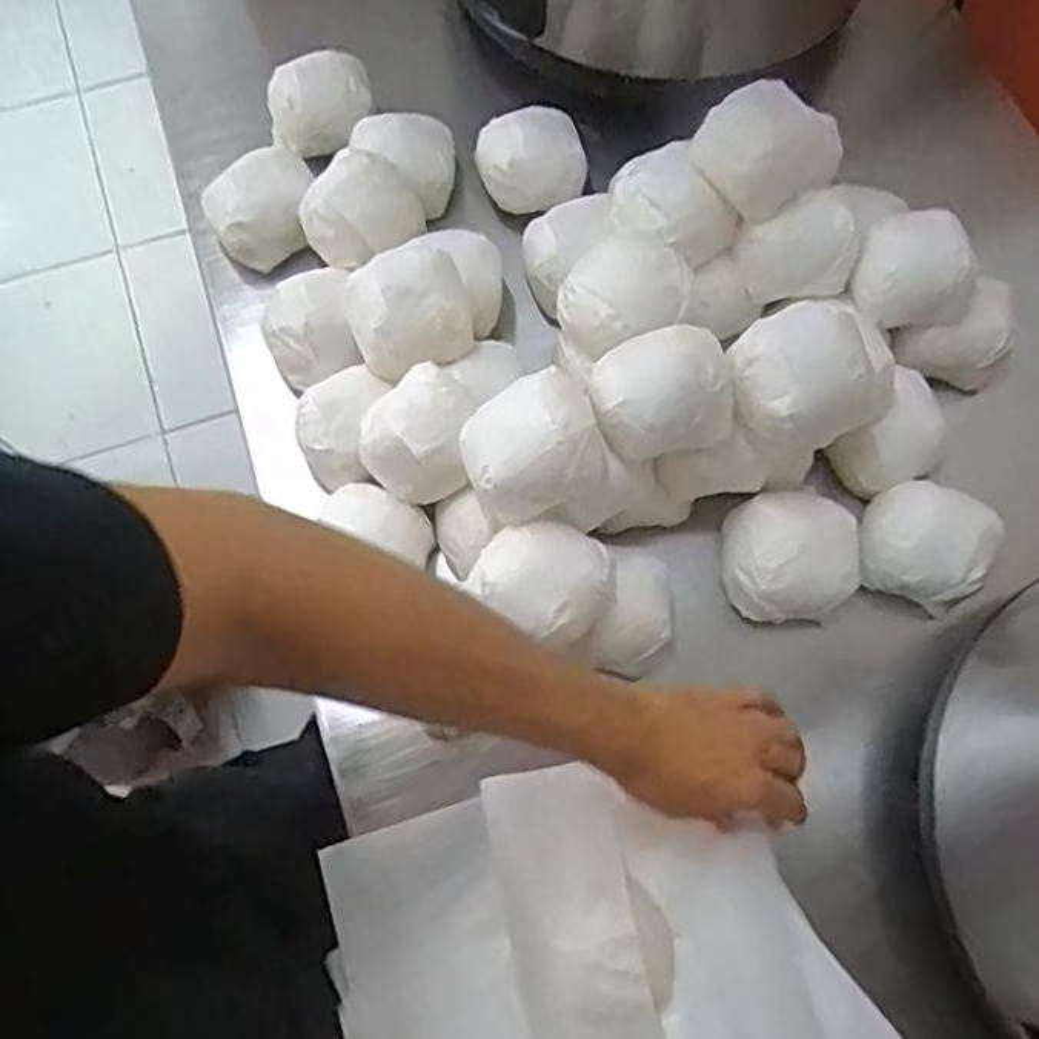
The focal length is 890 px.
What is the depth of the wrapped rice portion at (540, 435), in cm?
54.2
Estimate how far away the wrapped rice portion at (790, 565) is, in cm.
59.0
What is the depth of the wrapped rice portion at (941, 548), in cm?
60.4
